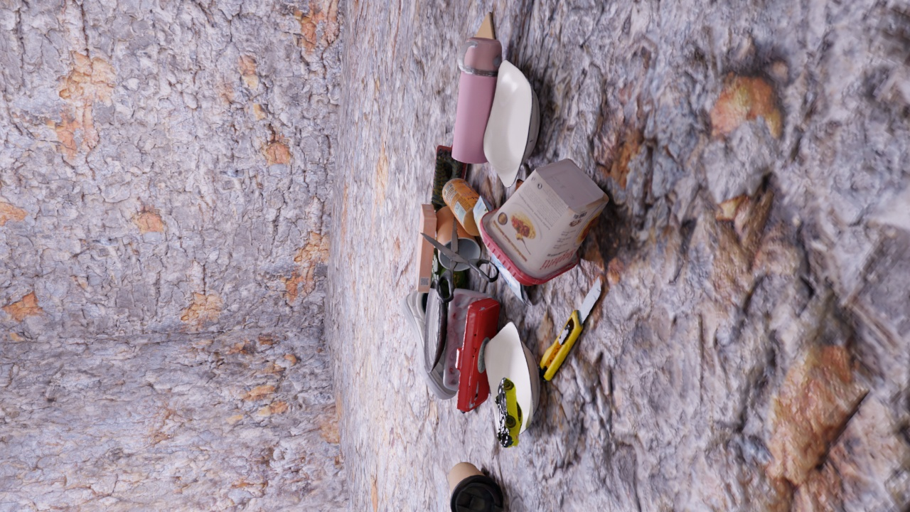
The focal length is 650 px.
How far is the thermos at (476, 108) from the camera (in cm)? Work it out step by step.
Edge pixels: (480, 37), (472, 164)
Real size across the line of sight ≈ 20.8 cm
Apparent size = √((480 − 472)² + (164 − 37)²) = 127 px
Depth = focal length × real size / apparent size = 650 × 20.8 / 127 = 106.5 cm
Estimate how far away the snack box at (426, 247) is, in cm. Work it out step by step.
Edge pixels: (429, 203), (423, 292)
Real size across the line of sight ≈ 17.5 cm
Apparent size = √((429 − 423)² + (292 − 203)²) = 89 px
Depth = focal length × real size / apparent size = 650 × 17.5 / 89 = 127.8 cm
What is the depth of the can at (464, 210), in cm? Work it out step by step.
Edge pixels: (445, 184), (480, 235)
Real size across the line of sight ≈ 11.3 cm
Apparent size = √((480 − 445)² + (235 − 184)²) = 62 px
Depth = focal length × real size / apparent size = 650 × 11.3 / 62 = 118.5 cm
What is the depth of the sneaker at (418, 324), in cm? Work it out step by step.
Edge pixels: (412, 292), (443, 399)
Real size across the line of sight ≈ 23.3 cm
Apparent size = √((443 − 412)² + (399 − 292)²) = 111 px
Depth = focal length × real size / apparent size = 650 × 23.3 / 111 = 136.4 cm
